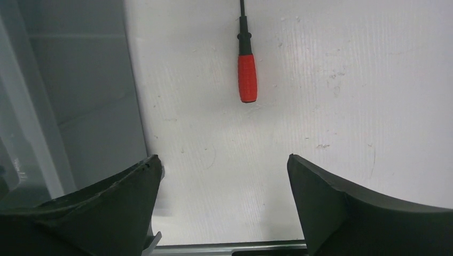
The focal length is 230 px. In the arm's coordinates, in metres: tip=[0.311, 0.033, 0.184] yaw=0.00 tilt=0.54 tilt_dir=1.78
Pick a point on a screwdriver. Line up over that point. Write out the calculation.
Screwdriver: at (247, 78)
Where the gripper would land: (241, 103)
Error right in the image: about 0.007 m
Error up in the image: about 0.032 m
Image right, in the arm's axes = (cos(yaw), sin(yaw)) = (cos(0.00), sin(0.00)) = (1.000, 0.000)
Image up, in the arm's axes = (-sin(yaw), cos(yaw)) = (0.000, 1.000)
Move = error right * image right + error up * image up = 0.007 * (1.000, 0.000) + 0.032 * (0.000, 1.000) = (0.007, 0.032) m
Target = tip + move = (0.311, 0.033) + (0.007, 0.032) = (0.318, 0.065) m
Length of the move = sqrt(0.007^2 + 0.032^2) = 0.033 m
Lined up before moving (within 0.02 m)? 0.033 >= 0.02, so no
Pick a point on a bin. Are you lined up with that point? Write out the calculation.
Bin: at (80, 95)
Where the gripper would land: (241, 103)
Error right in the image: about -0.134 m
Error up in the image: about 0.029 m
Image right, in the arm's axes = (cos(yaw), sin(yaw)) = (cos(0.00), sin(0.00)) = (1.000, 0.000)
Image up, in the arm's axes = (-sin(yaw), cos(yaw)) = (0.000, 1.000)
Move = error right * image right + error up * image up = -0.134 * (1.000, 0.000) + 0.029 * (0.000, 1.000) = (-0.134, 0.029) m
Target = tip + move = (0.311, 0.033) + (-0.134, 0.029) = (0.177, 0.062) m
Length of the move = sqrt((-0.134)^2 + 0.029^2) = 0.137 m
Lined up (within 0.02 m)? 0.137 >= 0.02, so no
